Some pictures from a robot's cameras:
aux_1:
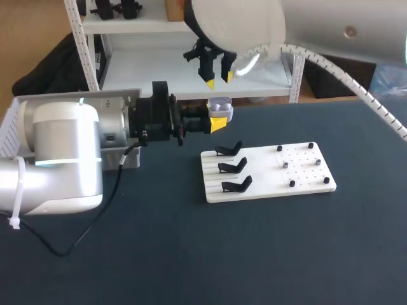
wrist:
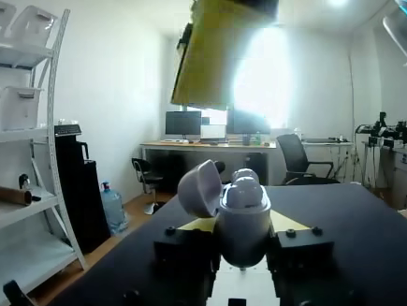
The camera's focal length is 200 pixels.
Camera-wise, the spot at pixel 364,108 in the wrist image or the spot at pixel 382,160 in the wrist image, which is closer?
the spot at pixel 382,160 in the wrist image
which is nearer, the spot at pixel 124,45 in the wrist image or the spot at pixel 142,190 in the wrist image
the spot at pixel 124,45 in the wrist image
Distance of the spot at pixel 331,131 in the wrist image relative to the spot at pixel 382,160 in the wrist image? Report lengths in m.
about 0.89 m
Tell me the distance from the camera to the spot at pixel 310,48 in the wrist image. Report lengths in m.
about 2.23 m
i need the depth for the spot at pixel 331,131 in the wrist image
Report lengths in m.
about 2.29 m
